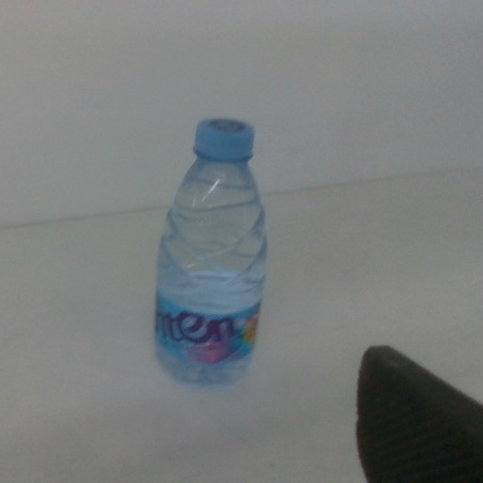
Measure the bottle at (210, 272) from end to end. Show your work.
Actual size ≈ 15.9 cm
Opposite edges: (204, 384), (219, 119)
Size in the image = √((219 - 204)² + (384 - 119)²) = 265 px
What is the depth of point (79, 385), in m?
0.379
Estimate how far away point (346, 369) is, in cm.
39.9
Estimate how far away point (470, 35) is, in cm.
64.0
